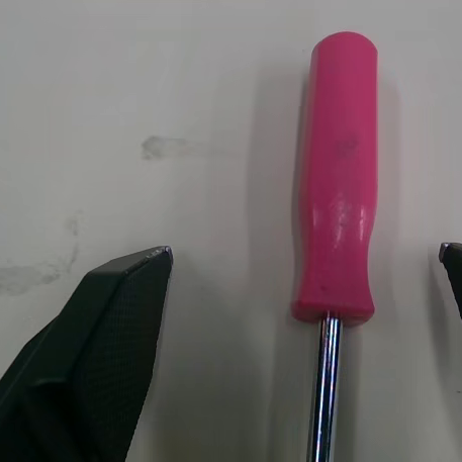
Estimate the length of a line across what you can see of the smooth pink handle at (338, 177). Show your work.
Real size ≈ 2.0 cm
Edge pixels: (302, 175), (376, 180)
Size in pixels = √((376 − 302)² + (180 − 175)²) = 74 px
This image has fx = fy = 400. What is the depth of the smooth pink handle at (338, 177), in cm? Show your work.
Depth = focal length × real size / size in pixels = 400 × 2.0 / 74 = 10.8 cm
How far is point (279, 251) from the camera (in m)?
0.116
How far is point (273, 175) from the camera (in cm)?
12.7
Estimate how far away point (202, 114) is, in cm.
13.8
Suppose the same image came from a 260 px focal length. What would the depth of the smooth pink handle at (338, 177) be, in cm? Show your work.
Depth = focal length × real size / size in pixels = 260 × 2.0 / 74 = 7.0 cm
